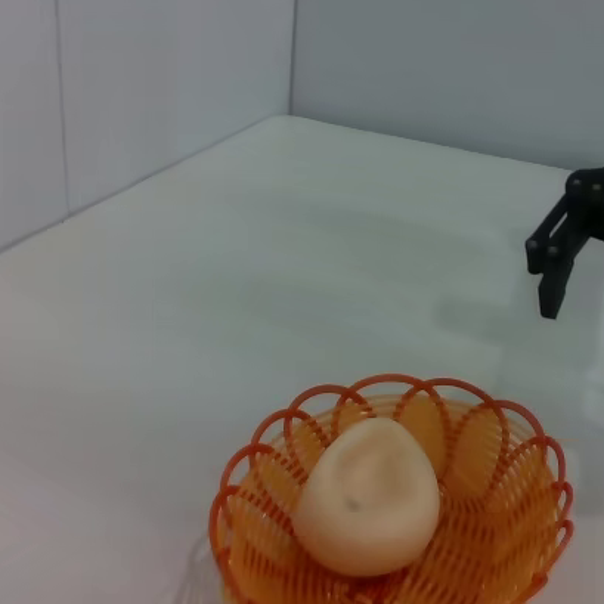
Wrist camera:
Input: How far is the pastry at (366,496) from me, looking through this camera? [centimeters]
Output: Looks like 34.3 centimeters.
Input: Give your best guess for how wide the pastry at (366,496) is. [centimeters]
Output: I'd put it at 5.2 centimeters.
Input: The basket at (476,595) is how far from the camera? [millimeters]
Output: I'd estimate 338 millimeters.
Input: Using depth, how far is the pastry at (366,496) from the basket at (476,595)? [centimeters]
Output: roughly 5.5 centimeters
